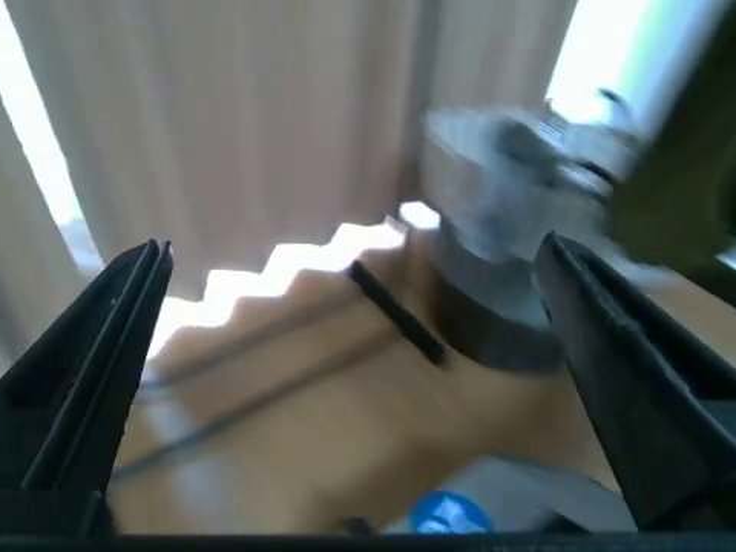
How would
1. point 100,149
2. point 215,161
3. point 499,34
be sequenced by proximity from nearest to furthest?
point 100,149 < point 215,161 < point 499,34

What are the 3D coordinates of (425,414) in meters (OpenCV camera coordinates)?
(0.114, 0.282, 1.042)

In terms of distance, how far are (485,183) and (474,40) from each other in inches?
25.36

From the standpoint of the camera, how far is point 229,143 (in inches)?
39.86

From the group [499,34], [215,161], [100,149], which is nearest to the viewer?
[100,149]

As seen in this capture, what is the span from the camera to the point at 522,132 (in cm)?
79.9

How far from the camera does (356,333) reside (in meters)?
1.191

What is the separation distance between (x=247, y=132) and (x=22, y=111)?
405 mm

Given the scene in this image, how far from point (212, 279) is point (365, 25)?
665 millimetres

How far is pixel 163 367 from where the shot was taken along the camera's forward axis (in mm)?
1076

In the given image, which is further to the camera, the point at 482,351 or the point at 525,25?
the point at 525,25

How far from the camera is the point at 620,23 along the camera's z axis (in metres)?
1.382

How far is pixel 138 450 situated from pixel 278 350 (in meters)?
0.355

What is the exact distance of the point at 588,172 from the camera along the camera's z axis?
0.825 metres

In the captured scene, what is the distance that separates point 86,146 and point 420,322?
79.8cm

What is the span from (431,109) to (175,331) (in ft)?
2.774

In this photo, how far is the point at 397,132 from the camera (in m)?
1.284

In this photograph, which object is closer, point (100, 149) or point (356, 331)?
point (100, 149)

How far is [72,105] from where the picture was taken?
799mm

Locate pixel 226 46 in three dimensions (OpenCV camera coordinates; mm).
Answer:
(-258, -417, 888)

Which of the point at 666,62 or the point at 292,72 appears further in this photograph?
the point at 666,62

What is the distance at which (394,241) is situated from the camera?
1427 mm

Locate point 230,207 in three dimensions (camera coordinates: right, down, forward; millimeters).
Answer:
(-312, -156, 1115)
